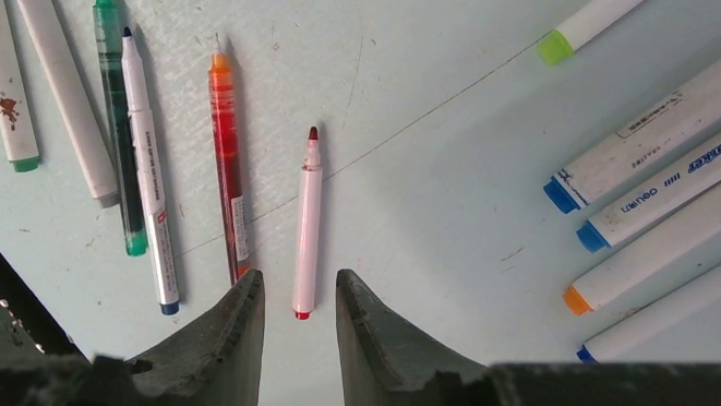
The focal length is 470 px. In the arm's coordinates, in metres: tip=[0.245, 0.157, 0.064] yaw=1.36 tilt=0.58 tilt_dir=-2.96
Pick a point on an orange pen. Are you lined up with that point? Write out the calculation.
Orange pen: at (220, 71)
Spot straight below the gripper: (332, 217)
Gap right in the picture ≈ -0.043 m
Gap up in the picture ≈ 0.060 m
Picture right, in the arm's axes = (cos(yaw), sin(yaw)) = (cos(1.36), sin(1.36)) = (0.209, 0.978)
Picture up, in the arm's axes = (-sin(yaw), cos(yaw)) = (-0.978, 0.209)
Move = gap right × picture right + gap up × picture up = -0.043 × (0.209, 0.978) + 0.060 × (-0.978, 0.209) = (-0.068, -0.030) m
Target = tip + move = (0.245, 0.157) + (-0.068, -0.030) = (0.177, 0.127) m
Distance to move = √((-0.068)² + (-0.030)²) = 0.074 m
Lined up (within 0.02 m)? 0.074 ≥ 0.02, so no
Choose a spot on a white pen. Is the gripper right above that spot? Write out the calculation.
White pen: at (134, 76)
Spot straight below the gripper: (332, 217)
Gap right in the picture ≈ -0.081 m
Gap up in the picture ≈ 0.058 m
Picture right, in the arm's axes = (cos(yaw), sin(yaw)) = (cos(1.36), sin(1.36)) = (0.209, 0.978)
Picture up, in the arm's axes = (-sin(yaw), cos(yaw)) = (-0.978, 0.209)
Move = gap right × picture right + gap up × picture up = -0.081 × (0.209, 0.978) + 0.058 × (-0.978, 0.209) = (-0.074, -0.067) m
Target = tip + move = (0.245, 0.157) + (-0.074, -0.067) = (0.171, 0.090) m
Distance to move = √((-0.074)² + (-0.067)²) = 0.100 m
Lined up (within 0.02 m)? 0.100 ≥ 0.02, so no
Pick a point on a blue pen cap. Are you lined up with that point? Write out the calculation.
Blue pen cap: at (557, 194)
Spot straight below the gripper: (332, 217)
Gap right in the picture ≈ 0.083 m
Gap up in the picture ≈ 0.018 m
Picture right, in the arm's axes = (cos(yaw), sin(yaw)) = (cos(1.36), sin(1.36)) = (0.209, 0.978)
Picture up, in the arm's axes = (-sin(yaw), cos(yaw)) = (-0.978, 0.209)
Move = gap right × picture right + gap up × picture up = 0.083 × (0.209, 0.978) + 0.018 × (-0.978, 0.209) = (0.000, 0.085) m
Target = tip + move = (0.245, 0.157) + (0.000, 0.085) = (0.245, 0.242) m
Distance to move = √(0.000² + 0.085²) = 0.085 m
Lined up (within 0.02 m)? 0.085 ≥ 0.02, so no
